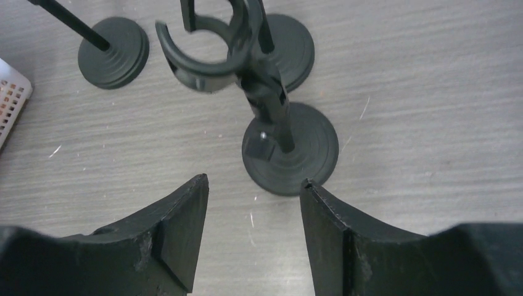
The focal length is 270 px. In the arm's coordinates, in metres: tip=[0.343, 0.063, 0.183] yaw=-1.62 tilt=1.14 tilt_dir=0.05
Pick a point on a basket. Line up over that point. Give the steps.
Basket: pixel (15, 84)
Going straight down, the gripper lands at: (285, 202)
Error right in the picture ≈ -0.383 m
Error up in the picture ≈ 0.170 m
Picture right, in the arm's axes = (cos(yaw), sin(yaw)) = (cos(-1.62), sin(-1.62)) = (-0.049, -0.999)
Picture up, in the arm's axes = (-sin(yaw), cos(yaw)) = (0.999, -0.049)
Move = error right × picture right + error up × picture up = -0.383 × (-0.049, -0.999) + 0.170 × (0.999, -0.049) = (0.189, 0.374) m
Target = tip + move = (0.343, 0.063) + (0.189, 0.374) = (0.532, 0.437) m
Distance to move = √(0.189² + 0.374²) = 0.419 m
Already lined up (within 0.02 m)? 0.419 ≥ 0.02, so no
